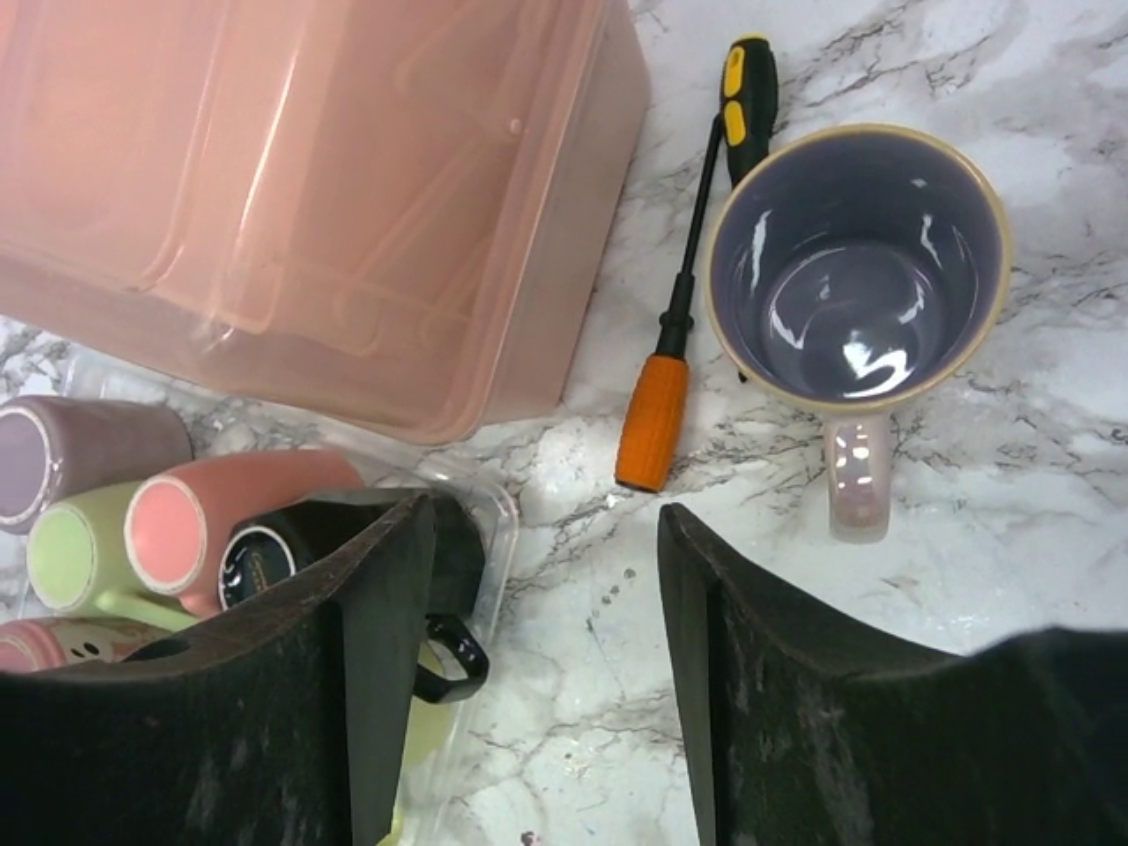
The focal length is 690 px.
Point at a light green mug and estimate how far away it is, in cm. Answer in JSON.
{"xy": [80, 573], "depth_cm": 35.1}
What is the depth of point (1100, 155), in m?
0.276
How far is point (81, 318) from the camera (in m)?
0.208
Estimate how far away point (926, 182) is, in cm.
20.5
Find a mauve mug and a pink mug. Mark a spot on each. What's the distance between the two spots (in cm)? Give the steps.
Mauve mug: at (859, 256), depth ~ 29.8 cm
Pink mug: at (182, 515), depth ~ 32.3 cm
Offset across the image ~ 32.9 cm
Depth offset = 32.3 - 29.8 = 2.5 cm
Total distance = sqrt(offset across the image**2 + depth offset**2) = sqrt(32.9**2 + 2.5**2) = 33.0 cm
